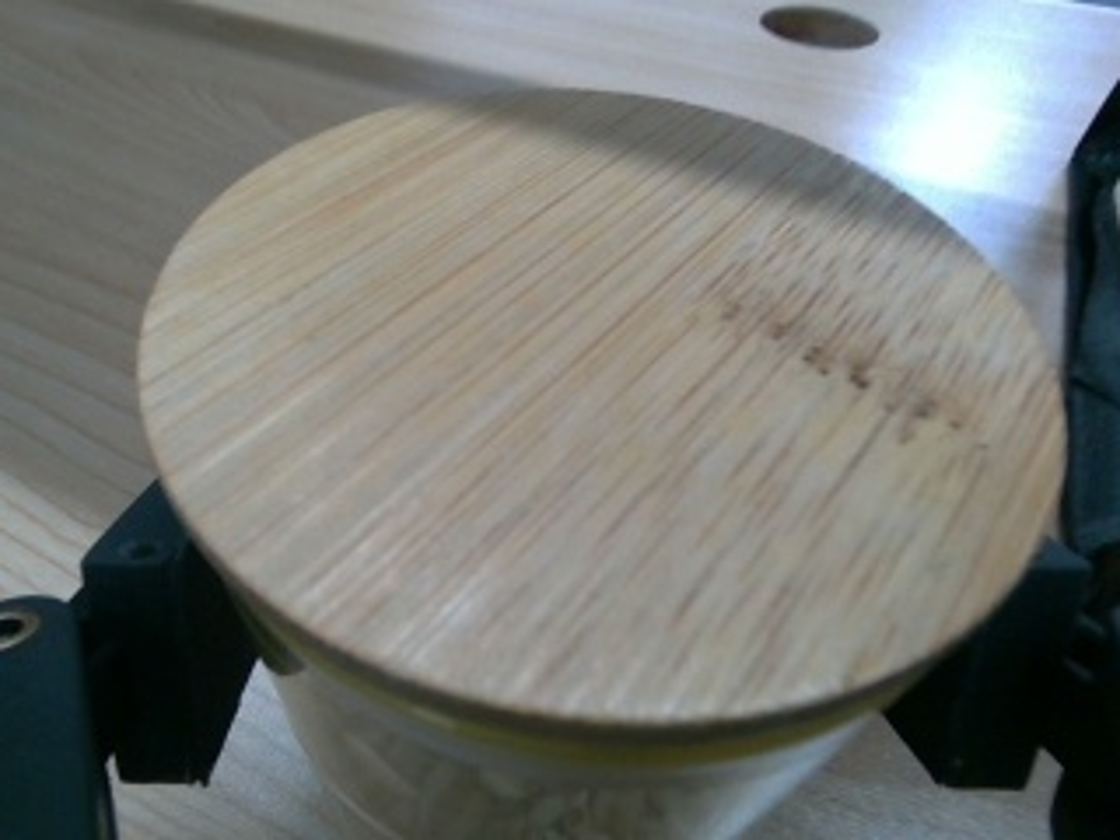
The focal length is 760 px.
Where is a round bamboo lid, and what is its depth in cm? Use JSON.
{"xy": [603, 393], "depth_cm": 4.6}
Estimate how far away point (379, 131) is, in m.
0.066
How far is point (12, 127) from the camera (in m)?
0.258
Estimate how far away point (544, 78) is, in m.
0.286
